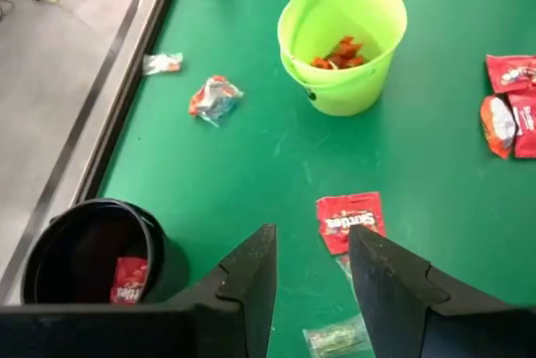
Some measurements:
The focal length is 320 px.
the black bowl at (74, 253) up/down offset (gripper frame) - Down by 15.4 cm.
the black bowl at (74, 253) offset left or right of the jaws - Left by 26.2 cm.
